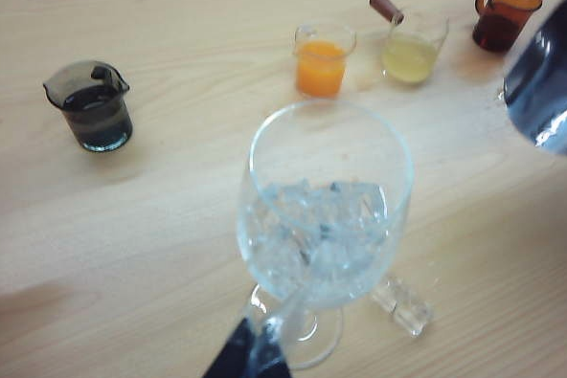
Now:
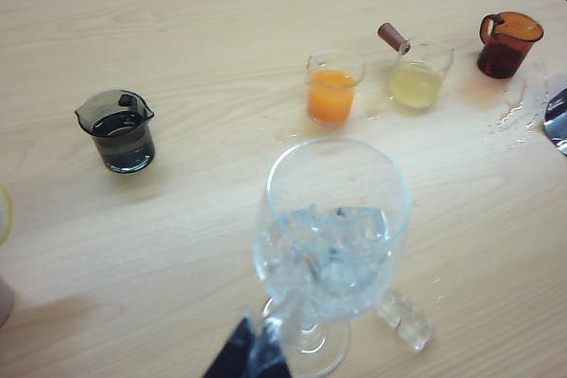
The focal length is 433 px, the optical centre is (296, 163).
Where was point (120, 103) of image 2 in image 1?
[93, 76]
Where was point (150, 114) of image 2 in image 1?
[126, 87]
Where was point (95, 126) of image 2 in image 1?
[66, 101]
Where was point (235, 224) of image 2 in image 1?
[220, 205]
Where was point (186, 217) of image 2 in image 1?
[167, 199]
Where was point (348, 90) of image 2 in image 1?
[338, 62]
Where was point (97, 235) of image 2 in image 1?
[70, 219]
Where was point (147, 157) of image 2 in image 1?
[124, 135]
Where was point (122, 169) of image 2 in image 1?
[96, 148]
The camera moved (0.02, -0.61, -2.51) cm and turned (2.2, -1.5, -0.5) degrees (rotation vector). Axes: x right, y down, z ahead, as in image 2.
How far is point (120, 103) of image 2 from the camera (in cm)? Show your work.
In image 1: (93, 76)
Lens distortion: small
With the camera's turn undone = (93, 76) rotated by (-2.2, 1.5, 0.5) degrees = (109, 92)
Disparity in x = 109 − 120 = -11 px
Pixels from centre = 109 − 296 = -187 px
Depth = (focal length × move right − pixels from centre × move ahead) / disparity = (433 × 0.02 − (-187) × (-2.51)) / (-11) = (8.66 − 469.37) / (-11) = -460.71 / (-11) = 41.9 cm
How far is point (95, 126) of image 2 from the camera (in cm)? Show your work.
In image 1: (66, 101)
Lens distortion: small
With the camera's turn undone = (66, 101) rotated by (-2.2, 1.5, 0.5) degrees = (82, 117)
Disparity in x = 82 − 95 = -13 px
Pixels from centre = 82 − 296 = -214 px
Depth = (focal length × move right − pixels from centre × move ahead) / disparity = (433 × 0.02 − (-214) × (-2.51)) / (-13) = (8.66 − 537.14) / (-13) = -528.48 / (-13) = 40.7 cm
